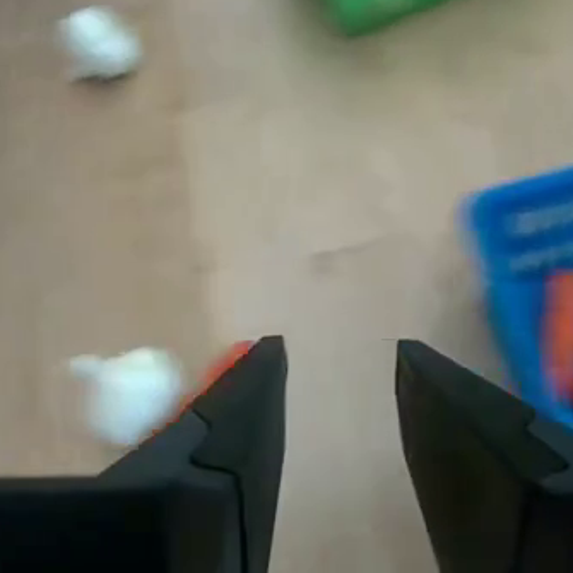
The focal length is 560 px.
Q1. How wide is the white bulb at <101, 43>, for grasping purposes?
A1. 3.3 cm.

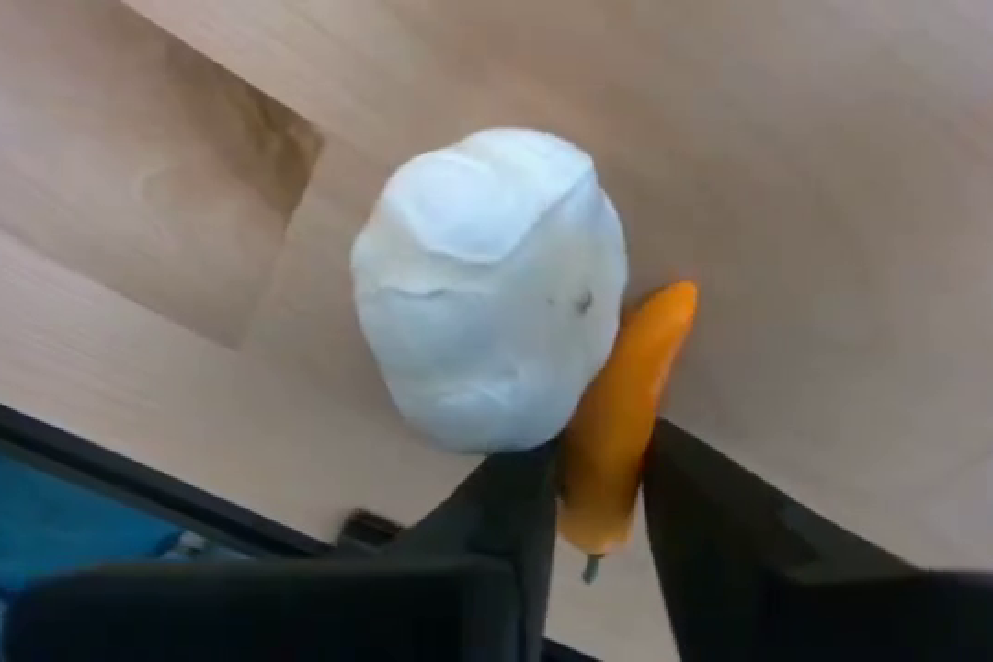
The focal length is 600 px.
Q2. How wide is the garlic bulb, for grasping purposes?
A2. 3.3 cm.

